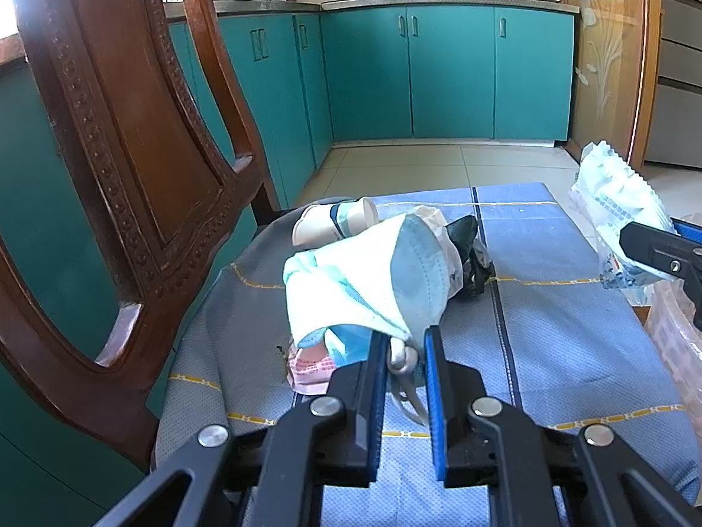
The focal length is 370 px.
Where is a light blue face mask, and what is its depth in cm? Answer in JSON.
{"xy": [383, 279], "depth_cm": 12.0}
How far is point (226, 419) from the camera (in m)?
0.230
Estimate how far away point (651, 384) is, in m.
0.226
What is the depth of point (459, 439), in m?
0.069
